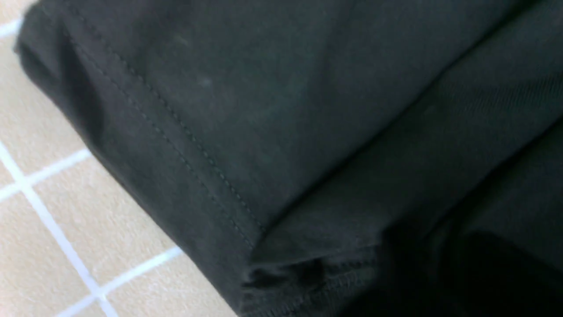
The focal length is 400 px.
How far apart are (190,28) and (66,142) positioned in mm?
46

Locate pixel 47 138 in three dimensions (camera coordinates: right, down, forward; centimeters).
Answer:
(-6.4, -0.7, 10.8)

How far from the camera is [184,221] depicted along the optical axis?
0.375 ft

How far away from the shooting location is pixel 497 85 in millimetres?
117

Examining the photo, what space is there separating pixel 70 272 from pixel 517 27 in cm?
14.6

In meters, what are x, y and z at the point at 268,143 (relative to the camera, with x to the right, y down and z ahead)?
(-0.004, -0.006, 0.113)

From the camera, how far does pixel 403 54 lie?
4.50 inches

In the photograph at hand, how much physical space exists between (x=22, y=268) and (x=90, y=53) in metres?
0.064

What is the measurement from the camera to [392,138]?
0.386ft

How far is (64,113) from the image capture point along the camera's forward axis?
0.351ft

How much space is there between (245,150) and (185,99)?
0.022 m

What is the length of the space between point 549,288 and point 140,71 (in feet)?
0.360

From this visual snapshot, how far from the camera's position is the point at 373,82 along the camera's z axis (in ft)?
0.376

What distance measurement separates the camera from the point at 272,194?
0.116 meters

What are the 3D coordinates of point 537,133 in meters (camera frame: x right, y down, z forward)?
(0.077, -0.009, 0.121)

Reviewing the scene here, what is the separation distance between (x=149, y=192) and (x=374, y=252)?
0.220ft

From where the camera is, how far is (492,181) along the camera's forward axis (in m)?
0.123

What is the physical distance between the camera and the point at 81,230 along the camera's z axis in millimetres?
113
